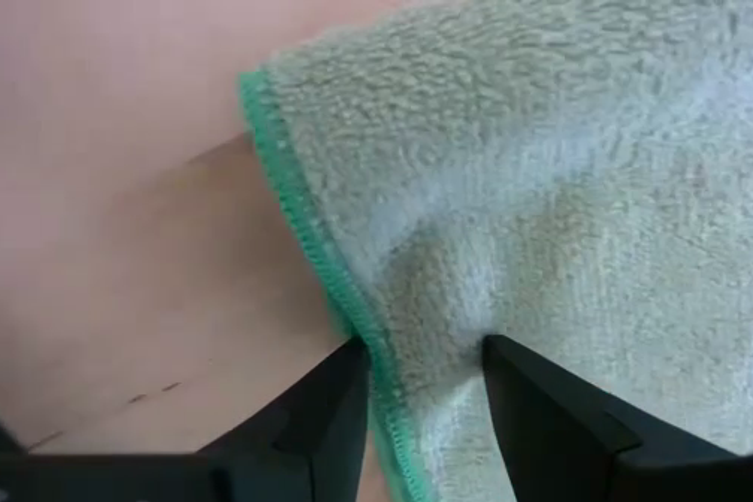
Along the approach axis only, how far from the fingertips to the towel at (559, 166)? Answer: 6mm
Where's the towel relative to the claw, left or right? Answer: right
